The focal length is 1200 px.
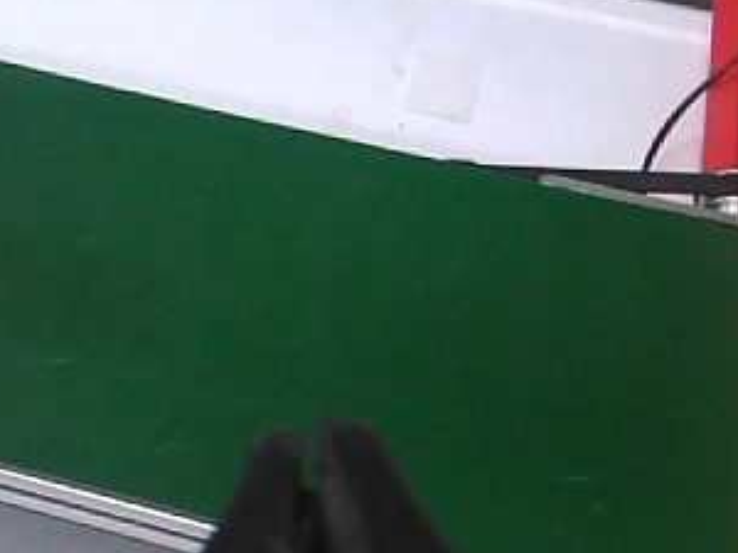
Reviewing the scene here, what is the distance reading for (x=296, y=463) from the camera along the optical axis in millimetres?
106

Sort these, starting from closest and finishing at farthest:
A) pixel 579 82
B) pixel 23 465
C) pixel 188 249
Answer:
pixel 23 465
pixel 188 249
pixel 579 82

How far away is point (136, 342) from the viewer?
1.210 feet

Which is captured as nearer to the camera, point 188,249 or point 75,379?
point 75,379

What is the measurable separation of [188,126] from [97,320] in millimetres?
84

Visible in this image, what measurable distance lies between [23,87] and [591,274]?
0.210 meters

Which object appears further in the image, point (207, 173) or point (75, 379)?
point (207, 173)

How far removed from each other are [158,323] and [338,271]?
0.060m

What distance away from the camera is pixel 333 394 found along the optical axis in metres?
0.363

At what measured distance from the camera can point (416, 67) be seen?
0.537m

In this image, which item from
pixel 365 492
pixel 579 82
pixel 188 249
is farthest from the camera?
pixel 579 82

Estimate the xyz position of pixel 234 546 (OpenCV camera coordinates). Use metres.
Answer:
(-0.010, 0.020, 0.091)

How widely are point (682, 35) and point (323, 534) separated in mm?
505

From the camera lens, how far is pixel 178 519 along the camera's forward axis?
338 millimetres

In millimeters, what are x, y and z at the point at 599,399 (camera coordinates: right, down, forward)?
(68, 36, 367)

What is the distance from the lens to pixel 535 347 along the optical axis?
377mm

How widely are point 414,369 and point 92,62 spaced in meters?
0.243

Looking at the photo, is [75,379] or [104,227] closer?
[75,379]

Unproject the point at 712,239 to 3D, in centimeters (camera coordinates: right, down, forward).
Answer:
(11.3, -1.2, 40.3)

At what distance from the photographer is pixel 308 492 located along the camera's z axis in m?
0.100

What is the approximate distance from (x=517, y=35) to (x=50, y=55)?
0.212m

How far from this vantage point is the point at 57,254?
15.21 inches

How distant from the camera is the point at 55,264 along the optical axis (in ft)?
1.259
